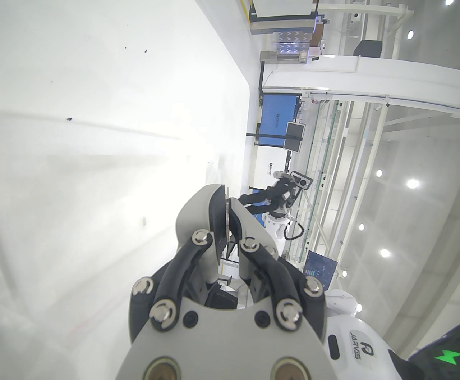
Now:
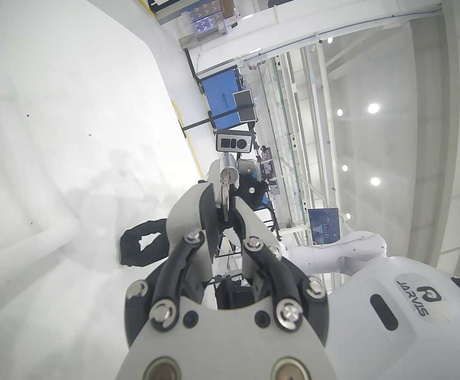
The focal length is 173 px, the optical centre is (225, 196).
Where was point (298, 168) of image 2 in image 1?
[316, 207]
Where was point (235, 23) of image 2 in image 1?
[317, 58]
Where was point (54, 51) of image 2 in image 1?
[209, 107]
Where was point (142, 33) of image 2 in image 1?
[232, 38]
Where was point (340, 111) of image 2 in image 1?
[380, 172]
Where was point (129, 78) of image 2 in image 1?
[231, 119]
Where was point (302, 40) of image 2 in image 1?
[371, 96]
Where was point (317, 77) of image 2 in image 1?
[371, 131]
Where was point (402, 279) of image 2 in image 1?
[354, 333]
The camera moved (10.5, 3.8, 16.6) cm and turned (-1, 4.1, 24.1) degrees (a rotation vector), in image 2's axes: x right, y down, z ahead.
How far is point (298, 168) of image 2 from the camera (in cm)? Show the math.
Same point in image 1: (316, 207)
Lens distortion: small
Without the rotation = (316, 207) rotated by (1, -4.1, -24.1) degrees = (297, 169)
Shift in x = 297 - 298 = -1 px, too small to triangulate
Depth ~ 571.4 cm
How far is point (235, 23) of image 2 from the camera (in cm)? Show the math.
Same point in image 1: (317, 58)
Lens distortion: too large to triangulate
Depth ~ 337.1 cm
